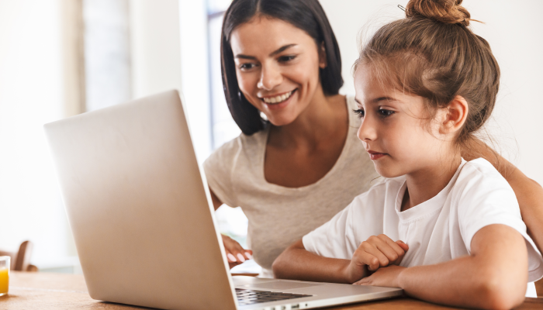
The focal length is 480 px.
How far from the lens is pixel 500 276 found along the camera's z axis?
0.58m

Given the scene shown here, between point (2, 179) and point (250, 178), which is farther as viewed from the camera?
point (2, 179)

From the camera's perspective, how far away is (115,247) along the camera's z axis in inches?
26.3

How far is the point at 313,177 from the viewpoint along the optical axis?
141 cm

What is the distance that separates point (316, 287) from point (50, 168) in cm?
301

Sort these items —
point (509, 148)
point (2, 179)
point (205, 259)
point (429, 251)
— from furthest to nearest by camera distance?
point (2, 179)
point (509, 148)
point (429, 251)
point (205, 259)

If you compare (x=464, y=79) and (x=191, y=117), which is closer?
(x=464, y=79)

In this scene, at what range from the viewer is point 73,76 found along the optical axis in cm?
348

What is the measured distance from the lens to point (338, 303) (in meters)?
0.64

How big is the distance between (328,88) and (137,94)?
2266mm

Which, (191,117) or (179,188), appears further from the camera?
(191,117)

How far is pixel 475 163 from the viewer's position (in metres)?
0.81

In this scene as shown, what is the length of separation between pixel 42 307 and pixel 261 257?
0.75 meters

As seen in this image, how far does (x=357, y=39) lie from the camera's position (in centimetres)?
107

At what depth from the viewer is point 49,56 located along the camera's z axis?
335 centimetres

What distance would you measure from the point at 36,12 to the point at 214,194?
2.55 m

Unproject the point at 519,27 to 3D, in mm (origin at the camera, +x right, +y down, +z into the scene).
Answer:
(955, -492, 1839)

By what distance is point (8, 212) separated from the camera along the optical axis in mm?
3078

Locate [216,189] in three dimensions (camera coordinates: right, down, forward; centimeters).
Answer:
(-17, 11, 150)

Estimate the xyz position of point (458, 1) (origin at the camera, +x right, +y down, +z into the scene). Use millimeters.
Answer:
(365, -299, 933)

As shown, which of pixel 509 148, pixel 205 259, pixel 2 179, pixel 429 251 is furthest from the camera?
pixel 2 179

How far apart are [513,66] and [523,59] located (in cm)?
4

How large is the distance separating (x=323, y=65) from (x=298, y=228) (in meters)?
0.50
